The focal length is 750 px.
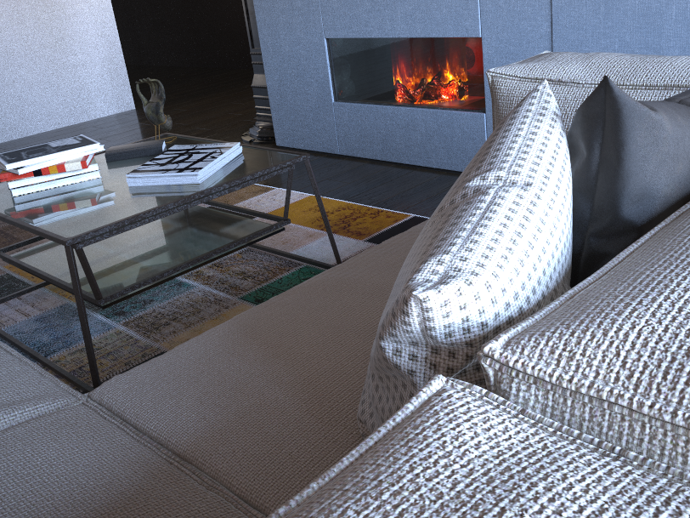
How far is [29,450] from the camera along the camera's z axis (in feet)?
3.30

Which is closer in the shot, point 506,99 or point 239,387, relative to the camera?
point 239,387

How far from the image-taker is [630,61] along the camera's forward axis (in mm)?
1598

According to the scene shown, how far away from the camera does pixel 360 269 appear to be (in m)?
1.44

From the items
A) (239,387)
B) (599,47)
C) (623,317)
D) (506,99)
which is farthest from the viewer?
(599,47)

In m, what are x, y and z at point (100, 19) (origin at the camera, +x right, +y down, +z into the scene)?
(-1.74, -1.71, 5.40)

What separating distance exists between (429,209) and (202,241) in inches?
37.9

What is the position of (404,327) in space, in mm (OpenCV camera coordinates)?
(51, 60, 654)

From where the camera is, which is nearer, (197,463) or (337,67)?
(197,463)

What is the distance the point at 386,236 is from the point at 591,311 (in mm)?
2019

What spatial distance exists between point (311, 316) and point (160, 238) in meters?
1.18

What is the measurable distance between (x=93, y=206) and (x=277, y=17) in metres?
2.01

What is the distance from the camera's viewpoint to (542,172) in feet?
2.68

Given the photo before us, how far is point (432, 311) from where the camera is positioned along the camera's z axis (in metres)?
0.62

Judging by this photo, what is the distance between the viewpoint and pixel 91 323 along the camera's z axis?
2.26 metres

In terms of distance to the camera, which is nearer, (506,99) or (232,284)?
(506,99)

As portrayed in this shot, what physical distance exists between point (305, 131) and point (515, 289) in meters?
3.23

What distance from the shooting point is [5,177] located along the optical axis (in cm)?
214

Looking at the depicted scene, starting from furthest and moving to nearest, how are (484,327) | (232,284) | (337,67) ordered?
(337,67)
(232,284)
(484,327)

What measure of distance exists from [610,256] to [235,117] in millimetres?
4265

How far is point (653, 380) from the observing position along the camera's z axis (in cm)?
52

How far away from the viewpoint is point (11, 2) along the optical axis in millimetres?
4965

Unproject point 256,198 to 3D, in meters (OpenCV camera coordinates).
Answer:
(-0.38, -0.26, 3.21)
